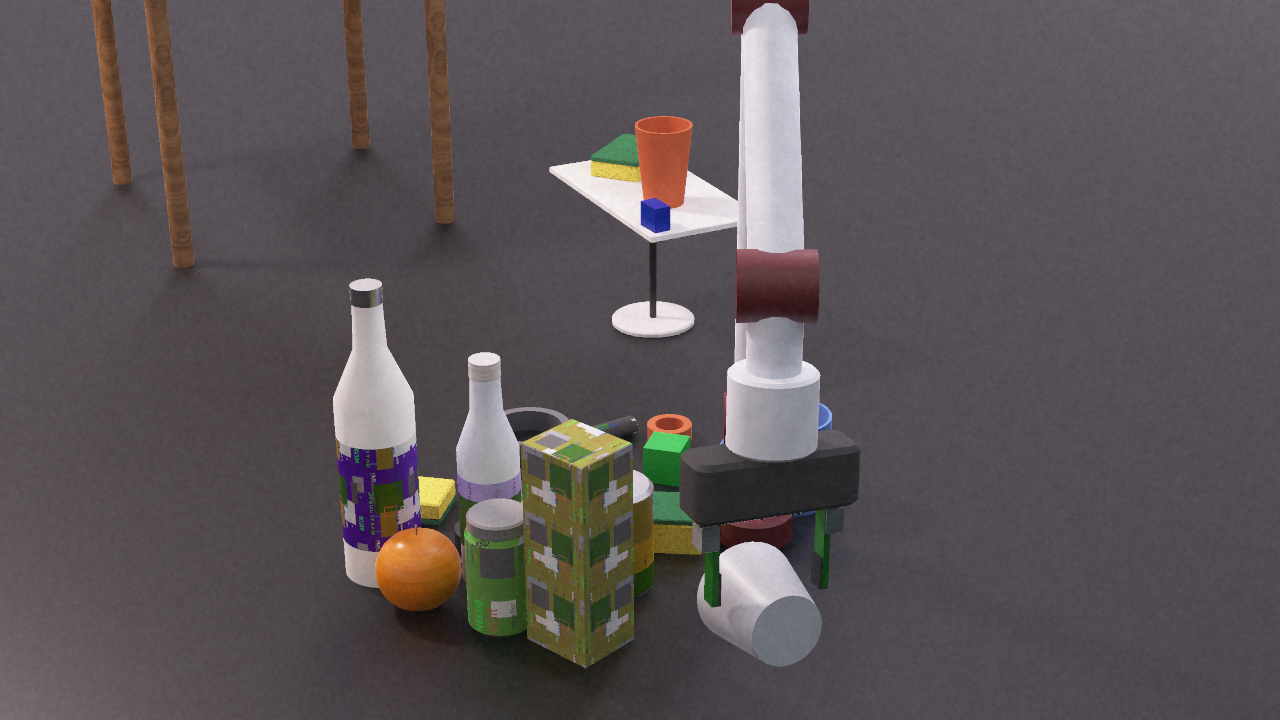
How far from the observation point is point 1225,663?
1.769m

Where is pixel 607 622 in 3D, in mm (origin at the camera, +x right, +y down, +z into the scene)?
(-29, 237, 1772)

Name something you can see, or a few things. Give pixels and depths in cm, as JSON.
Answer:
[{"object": "cup", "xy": [664, 157], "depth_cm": 231.6}, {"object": "block", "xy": [664, 457], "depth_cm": 207.3}]

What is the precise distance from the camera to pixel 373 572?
1.891 metres

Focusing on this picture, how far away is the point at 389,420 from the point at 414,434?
4.4cm

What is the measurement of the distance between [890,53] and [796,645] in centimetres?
218.5

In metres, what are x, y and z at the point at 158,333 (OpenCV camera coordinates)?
(-0.604, -0.033, 2.461)

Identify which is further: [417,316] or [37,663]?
[417,316]

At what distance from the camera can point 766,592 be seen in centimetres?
160.5

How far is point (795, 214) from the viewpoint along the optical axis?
5.119 feet

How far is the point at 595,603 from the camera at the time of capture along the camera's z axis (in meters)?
1.751

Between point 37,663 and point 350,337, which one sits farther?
point 350,337

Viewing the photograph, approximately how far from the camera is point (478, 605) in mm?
1801

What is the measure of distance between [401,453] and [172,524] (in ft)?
1.030

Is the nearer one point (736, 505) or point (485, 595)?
point (736, 505)

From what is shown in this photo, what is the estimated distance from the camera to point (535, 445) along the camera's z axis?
1723mm

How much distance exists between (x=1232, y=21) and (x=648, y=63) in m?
1.170

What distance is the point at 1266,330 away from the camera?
2451 mm
